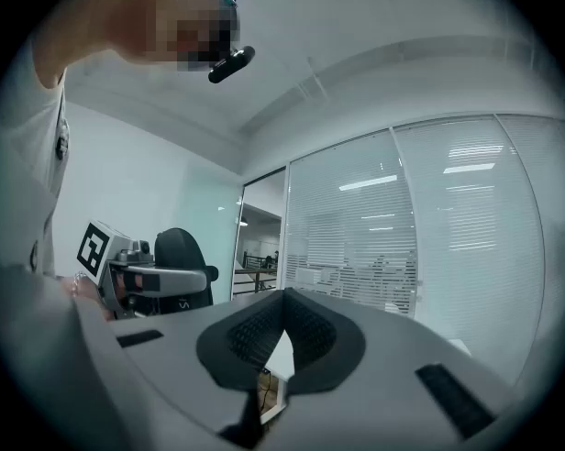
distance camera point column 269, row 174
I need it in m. 1.875
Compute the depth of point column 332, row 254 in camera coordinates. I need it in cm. 107.9
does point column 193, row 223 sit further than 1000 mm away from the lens Yes
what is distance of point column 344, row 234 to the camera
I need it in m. 1.046
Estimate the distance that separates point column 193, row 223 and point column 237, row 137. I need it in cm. 178.0
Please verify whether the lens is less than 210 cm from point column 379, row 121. Yes
